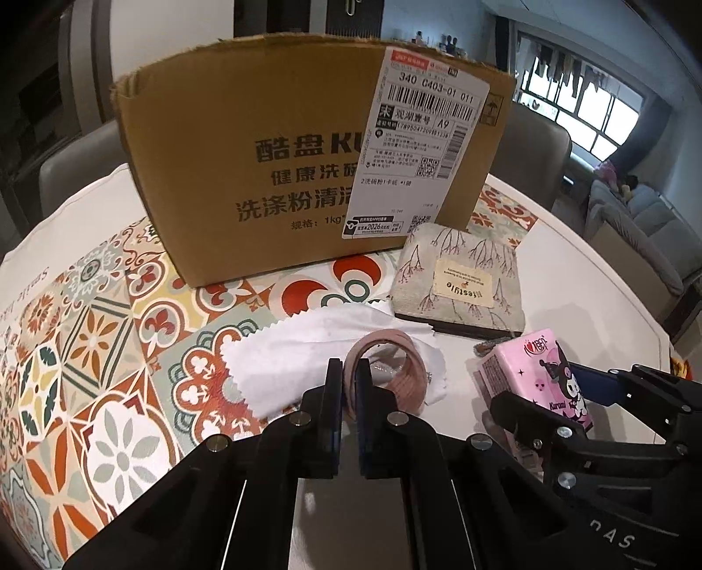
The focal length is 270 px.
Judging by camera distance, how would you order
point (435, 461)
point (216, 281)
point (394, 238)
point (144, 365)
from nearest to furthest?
point (435, 461) < point (144, 365) < point (216, 281) < point (394, 238)

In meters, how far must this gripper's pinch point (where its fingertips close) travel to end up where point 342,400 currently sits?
0.039

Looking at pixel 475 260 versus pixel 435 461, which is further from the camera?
pixel 475 260

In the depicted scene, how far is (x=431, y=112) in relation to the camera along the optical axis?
0.118 meters

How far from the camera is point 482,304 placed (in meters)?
0.165

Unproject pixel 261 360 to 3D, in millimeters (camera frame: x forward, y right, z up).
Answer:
(139, -47, -34)

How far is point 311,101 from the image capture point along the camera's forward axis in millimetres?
99

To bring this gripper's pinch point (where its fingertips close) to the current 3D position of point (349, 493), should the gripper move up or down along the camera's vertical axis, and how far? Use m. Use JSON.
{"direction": "down", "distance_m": 0.057}

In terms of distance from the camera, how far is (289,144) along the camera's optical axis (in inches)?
4.48

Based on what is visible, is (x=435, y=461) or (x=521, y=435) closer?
(x=435, y=461)

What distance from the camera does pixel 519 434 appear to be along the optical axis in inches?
3.49

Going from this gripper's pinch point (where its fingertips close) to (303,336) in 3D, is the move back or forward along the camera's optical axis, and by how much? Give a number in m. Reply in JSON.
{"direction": "forward", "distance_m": 0.022}

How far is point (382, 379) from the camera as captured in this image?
0.120 m

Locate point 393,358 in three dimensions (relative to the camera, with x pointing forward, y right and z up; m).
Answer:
(0.130, 0.023, -0.030)

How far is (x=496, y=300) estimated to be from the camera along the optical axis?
16.9 centimetres

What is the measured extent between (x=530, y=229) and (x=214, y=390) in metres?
0.342

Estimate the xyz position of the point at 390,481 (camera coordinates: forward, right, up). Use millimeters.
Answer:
(108, 21, -89)

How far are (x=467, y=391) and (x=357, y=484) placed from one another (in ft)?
0.264

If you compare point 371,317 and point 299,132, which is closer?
point 299,132

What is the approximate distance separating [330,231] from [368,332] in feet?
0.223

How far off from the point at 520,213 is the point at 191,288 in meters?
0.360

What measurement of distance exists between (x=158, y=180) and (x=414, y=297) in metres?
0.159

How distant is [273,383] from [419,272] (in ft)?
0.362

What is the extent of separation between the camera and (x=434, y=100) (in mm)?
112

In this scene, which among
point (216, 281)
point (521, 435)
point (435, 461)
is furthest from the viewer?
point (216, 281)

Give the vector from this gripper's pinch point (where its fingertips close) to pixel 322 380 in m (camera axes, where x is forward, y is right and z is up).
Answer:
(0.007, -0.013, -0.009)

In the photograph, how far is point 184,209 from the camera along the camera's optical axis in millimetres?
119
